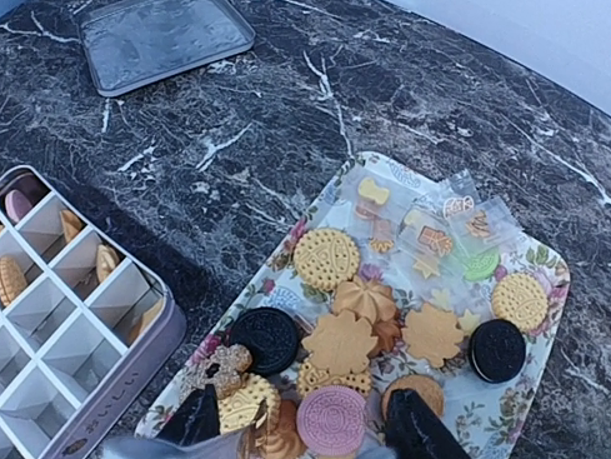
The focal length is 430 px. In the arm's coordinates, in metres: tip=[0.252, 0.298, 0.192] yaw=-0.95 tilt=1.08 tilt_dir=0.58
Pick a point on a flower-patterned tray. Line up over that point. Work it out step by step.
Flower-patterned tray: pixel (484, 414)
Spot straight below the gripper: (284, 440)
Offset right in the image ≈ 0.043 m
Offset up in the image ≈ -0.005 m, after correcting for the viewing angle (in raw pixels, the point is above the landing spot)
Image right, in the arm's axes = (cos(yaw), sin(yaw)) = (cos(-0.95), sin(-0.95)) = (0.582, -0.813)
Image up, in the arm's axes = (-sin(yaw), cos(yaw)) = (0.813, 0.582)
Move = offset right × image right + offset up × image up = 0.043 × (0.582, -0.813) + (-0.005) × (0.813, 0.582) = (0.021, -0.038) m
Goal = tip + move = (0.252, 0.298) + (0.021, -0.038) = (0.273, 0.260) m
Distance to move = √(0.021² + (-0.038)²) = 0.043 m
Lined up before the move (within 0.02 m)? 0.043 ≥ 0.02, so no
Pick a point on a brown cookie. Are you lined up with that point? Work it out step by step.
Brown cookie: pixel (340, 343)
Spot straight below the gripper: (284, 440)
Offset right in the image ≈ 0.034 m
Offset up in the image ≈ 0.060 m
Image right, in the arm's axes = (cos(yaw), sin(yaw)) = (cos(-0.95), sin(-0.95)) = (0.582, -0.813)
Image up, in the arm's axes = (-sin(yaw), cos(yaw)) = (0.813, 0.582)
Move = offset right × image right + offset up × image up = 0.034 × (0.582, -0.813) + 0.060 × (0.813, 0.582) = (0.069, 0.007) m
Goal = tip + move = (0.252, 0.298) + (0.069, 0.007) = (0.321, 0.305) m
Distance to move = √(0.069² + 0.007²) = 0.069 m
Lined up (within 0.02 m)? 0.069 ≥ 0.02, so no
